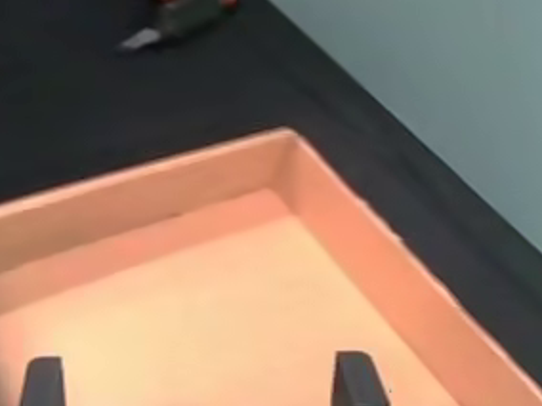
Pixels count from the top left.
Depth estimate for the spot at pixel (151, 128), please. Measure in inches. 17.4 inches from the camera.
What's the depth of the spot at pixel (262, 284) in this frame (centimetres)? Approximately 38.7 centimetres.
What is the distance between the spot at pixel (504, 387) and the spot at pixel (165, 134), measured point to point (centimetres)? Roughly 21.8 centimetres in a straight line.
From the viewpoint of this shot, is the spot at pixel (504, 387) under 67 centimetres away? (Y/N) Y
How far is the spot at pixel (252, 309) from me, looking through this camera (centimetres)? I'd estimate 37.5 centimetres.
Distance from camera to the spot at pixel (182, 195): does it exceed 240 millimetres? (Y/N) Y
